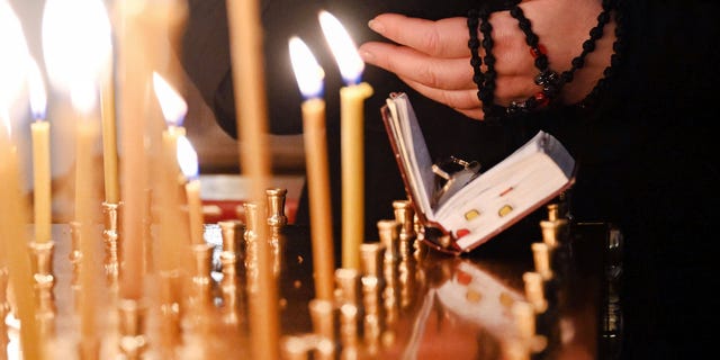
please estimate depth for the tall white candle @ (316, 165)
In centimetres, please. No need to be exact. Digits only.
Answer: 59
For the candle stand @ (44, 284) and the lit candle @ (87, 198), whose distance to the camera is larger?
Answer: candle stand
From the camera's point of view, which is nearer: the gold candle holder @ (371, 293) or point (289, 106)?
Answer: gold candle holder @ (371, 293)
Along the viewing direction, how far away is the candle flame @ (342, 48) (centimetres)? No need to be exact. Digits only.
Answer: 67
